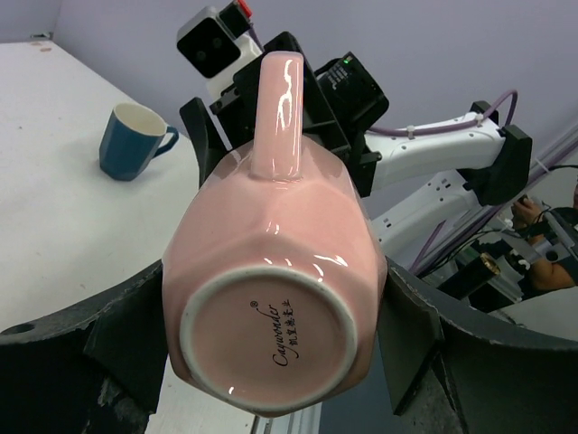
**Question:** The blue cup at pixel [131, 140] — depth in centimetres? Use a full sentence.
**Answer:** The z-distance from the camera to the blue cup at pixel [131, 140] is 52.9 cm.

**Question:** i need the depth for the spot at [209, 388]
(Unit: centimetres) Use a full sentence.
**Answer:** From where the picture was taken, the spot at [209, 388] is about 9.6 cm away.

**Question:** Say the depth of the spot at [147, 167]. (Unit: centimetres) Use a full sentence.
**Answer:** The depth at the spot at [147, 167] is 65.4 cm.

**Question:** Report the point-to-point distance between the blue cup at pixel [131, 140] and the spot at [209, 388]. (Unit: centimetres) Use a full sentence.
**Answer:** In the real scene, the blue cup at pixel [131, 140] and the spot at [209, 388] are separated by 51.4 cm, point to point.

